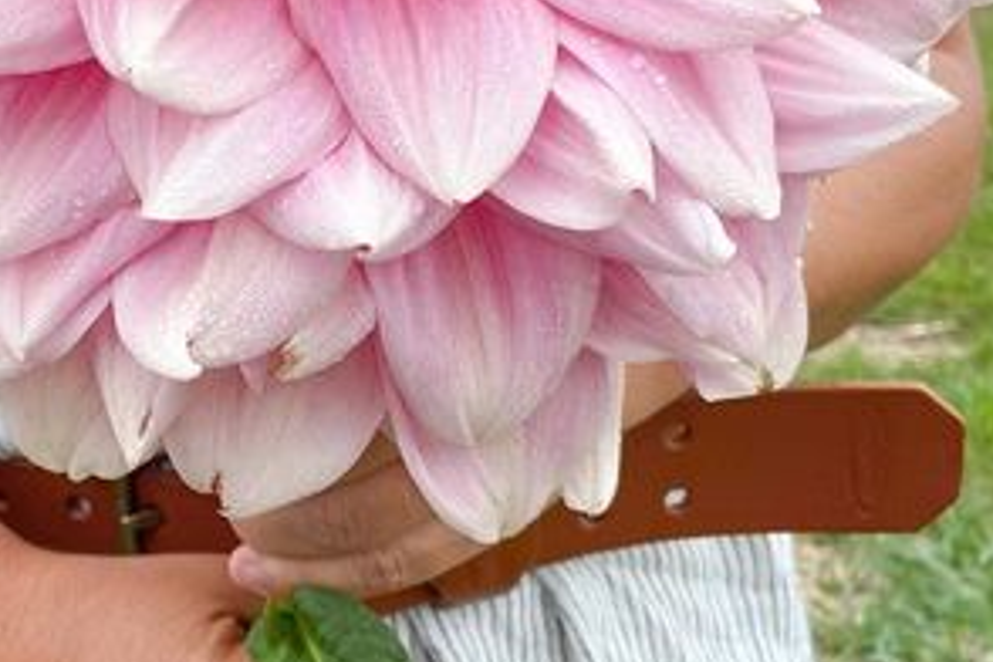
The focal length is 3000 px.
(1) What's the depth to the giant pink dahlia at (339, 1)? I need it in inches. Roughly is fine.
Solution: The giant pink dahlia at (339, 1) sits about 26 in away.
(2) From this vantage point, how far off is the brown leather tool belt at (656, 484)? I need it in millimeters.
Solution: The depth is 908 mm.
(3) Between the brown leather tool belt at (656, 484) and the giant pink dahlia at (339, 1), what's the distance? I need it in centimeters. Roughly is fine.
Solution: About 29 cm apart.
